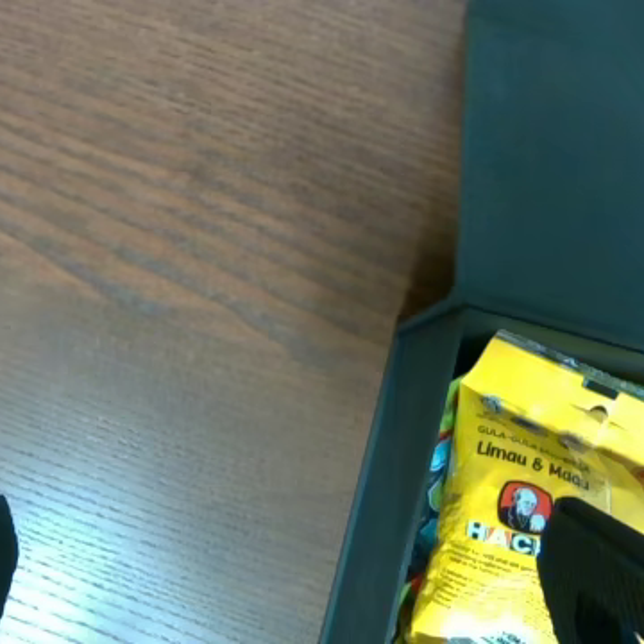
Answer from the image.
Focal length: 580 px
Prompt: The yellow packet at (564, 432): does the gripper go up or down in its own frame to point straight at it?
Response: down

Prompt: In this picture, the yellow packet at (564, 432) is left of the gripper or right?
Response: right

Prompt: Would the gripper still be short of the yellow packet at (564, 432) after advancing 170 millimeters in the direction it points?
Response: no

